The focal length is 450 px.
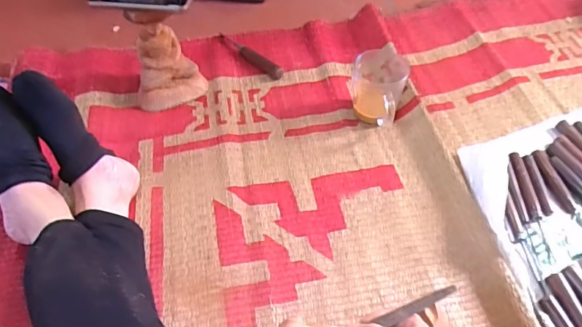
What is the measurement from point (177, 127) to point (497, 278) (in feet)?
1.754

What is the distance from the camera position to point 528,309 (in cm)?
55.4

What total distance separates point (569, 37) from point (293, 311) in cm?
78.0

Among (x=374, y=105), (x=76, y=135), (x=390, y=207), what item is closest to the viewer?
(x=76, y=135)

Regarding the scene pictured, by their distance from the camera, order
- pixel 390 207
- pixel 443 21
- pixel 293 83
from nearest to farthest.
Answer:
pixel 390 207, pixel 293 83, pixel 443 21

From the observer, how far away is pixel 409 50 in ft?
2.874

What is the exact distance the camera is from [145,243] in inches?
24.70

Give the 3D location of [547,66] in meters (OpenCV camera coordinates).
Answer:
(0.485, -0.183, 0.849)

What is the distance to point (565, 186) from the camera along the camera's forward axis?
26.68 inches

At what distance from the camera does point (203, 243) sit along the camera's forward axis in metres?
0.633

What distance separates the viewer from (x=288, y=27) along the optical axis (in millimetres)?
934

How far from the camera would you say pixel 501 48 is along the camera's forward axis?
873 millimetres

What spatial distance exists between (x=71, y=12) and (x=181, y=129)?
397 mm

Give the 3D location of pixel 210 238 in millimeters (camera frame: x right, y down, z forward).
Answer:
(-114, 106, 637)

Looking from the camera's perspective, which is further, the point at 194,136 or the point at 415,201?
the point at 194,136

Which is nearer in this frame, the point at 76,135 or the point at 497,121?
the point at 76,135

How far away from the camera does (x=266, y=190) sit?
68.8cm

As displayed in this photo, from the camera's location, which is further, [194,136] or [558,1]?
[558,1]

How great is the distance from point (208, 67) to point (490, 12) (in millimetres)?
595

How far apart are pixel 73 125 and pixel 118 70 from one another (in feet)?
0.895

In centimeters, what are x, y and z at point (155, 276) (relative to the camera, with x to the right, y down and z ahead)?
(-18.0, 15.0, 60.1)

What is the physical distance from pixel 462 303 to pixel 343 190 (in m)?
0.226

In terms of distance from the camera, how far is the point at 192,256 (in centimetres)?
61.9
